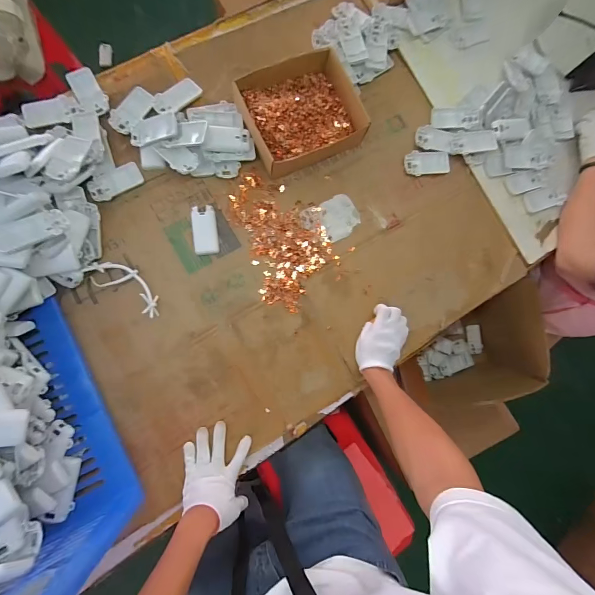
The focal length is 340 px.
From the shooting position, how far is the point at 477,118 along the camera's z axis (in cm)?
69.2

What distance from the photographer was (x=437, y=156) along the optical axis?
0.69m

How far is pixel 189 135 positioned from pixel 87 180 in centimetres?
19.9

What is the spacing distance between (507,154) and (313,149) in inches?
16.44

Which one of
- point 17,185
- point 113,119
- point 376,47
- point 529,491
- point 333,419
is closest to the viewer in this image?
point 17,185

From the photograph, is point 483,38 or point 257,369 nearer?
point 257,369

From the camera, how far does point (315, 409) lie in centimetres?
63.2

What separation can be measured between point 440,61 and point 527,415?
4.825ft

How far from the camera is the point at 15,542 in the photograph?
42.6 centimetres

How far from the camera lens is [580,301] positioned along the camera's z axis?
2.706 feet

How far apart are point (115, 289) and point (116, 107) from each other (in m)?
0.34

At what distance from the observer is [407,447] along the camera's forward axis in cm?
43.7

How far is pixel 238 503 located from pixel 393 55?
914 millimetres

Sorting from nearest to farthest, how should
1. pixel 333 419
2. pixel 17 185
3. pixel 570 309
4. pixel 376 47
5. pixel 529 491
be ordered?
pixel 17 185
pixel 376 47
pixel 570 309
pixel 333 419
pixel 529 491

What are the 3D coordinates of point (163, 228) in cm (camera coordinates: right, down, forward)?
(-24.7, -12.7, 62.2)

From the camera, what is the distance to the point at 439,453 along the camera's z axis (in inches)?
15.80

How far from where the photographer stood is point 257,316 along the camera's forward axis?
630 millimetres

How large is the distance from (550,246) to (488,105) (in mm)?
322

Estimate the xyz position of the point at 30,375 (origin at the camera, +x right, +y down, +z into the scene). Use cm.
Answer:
(-37.7, 11.0, 47.8)

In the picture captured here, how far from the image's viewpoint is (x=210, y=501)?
533 millimetres

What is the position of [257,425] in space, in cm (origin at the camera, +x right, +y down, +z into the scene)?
(-7.2, 23.3, 61.6)

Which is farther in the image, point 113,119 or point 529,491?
point 529,491
